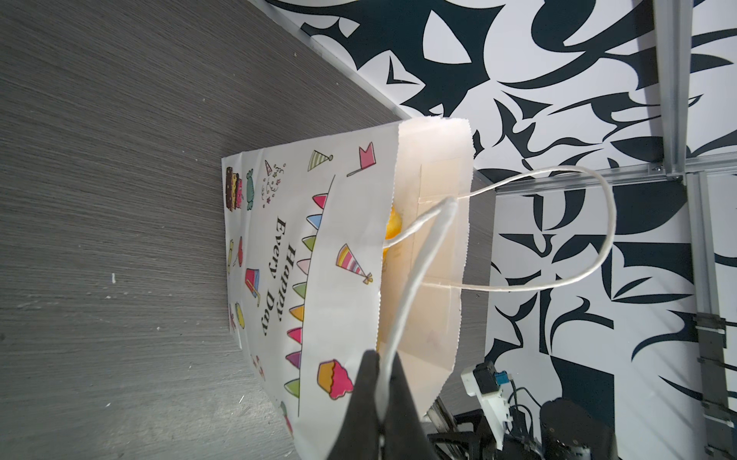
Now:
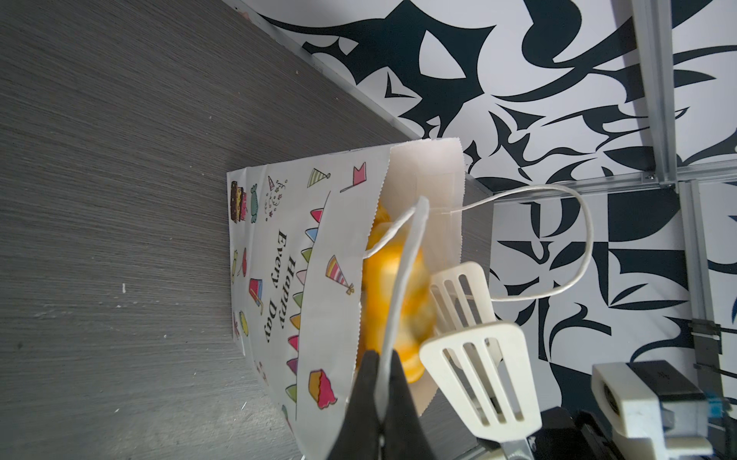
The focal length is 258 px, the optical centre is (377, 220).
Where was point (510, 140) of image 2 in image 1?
[515, 130]
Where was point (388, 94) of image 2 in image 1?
[390, 81]
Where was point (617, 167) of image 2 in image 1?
[623, 158]
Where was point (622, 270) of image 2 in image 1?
[626, 264]
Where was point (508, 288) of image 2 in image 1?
[509, 281]
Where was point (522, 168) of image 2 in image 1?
[526, 159]
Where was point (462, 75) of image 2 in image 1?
[467, 59]
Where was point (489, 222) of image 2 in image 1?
[491, 214]
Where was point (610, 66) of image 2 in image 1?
[623, 50]
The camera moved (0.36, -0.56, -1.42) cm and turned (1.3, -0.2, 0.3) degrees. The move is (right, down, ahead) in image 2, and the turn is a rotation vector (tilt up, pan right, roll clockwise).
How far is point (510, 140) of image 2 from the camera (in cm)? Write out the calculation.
Match in image 1: (515, 130)
Lens distortion: small
Without the rotation = (515, 130) rotated by (-1.3, 0.2, -0.3) degrees = (515, 136)
Disparity in x = 515 − 510 = 5 px, too small to triangulate
Depth by eye ≈ 65.2 cm
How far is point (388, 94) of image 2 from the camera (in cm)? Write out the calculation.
Match in image 1: (390, 81)
Lens distortion: small, but non-square pixels can throw off triangulation
Depth by eye ≈ 55.5 cm
